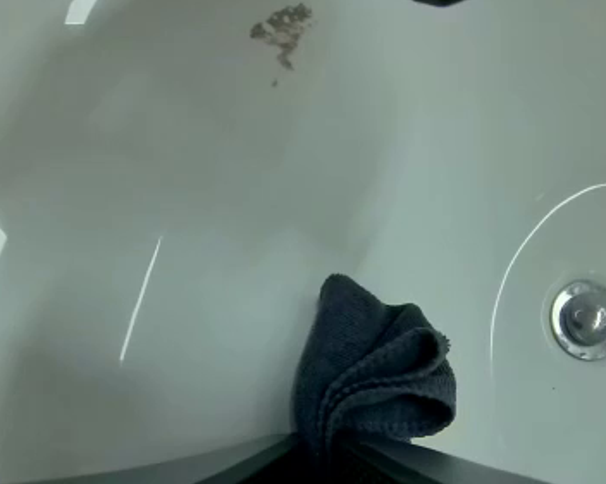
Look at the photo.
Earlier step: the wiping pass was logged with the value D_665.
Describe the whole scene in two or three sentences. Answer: The view looks down into a shiny, pale basin with light reflecting off its surface. A dark, bunched-up cloth is held by the gripper at the bottom, and a patchy brown mark is visible near the top. A round metal drain fitting sits at the right edge.
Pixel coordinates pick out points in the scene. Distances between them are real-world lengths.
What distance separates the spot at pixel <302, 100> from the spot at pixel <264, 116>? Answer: Straight line: 22 millimetres.
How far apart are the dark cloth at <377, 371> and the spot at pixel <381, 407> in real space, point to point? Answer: It's about 15 millimetres.
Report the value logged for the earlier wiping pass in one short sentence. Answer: The wiping pass was logged with the value D_665.
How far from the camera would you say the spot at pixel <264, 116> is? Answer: Looks like 146 millimetres.
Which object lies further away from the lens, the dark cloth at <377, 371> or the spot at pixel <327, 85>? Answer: That would be the spot at pixel <327, 85>.
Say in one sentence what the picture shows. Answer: A gripper holds a folded dark cloth over a glossy white basin with a brown smudge and a metal drain.
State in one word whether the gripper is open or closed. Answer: Closed
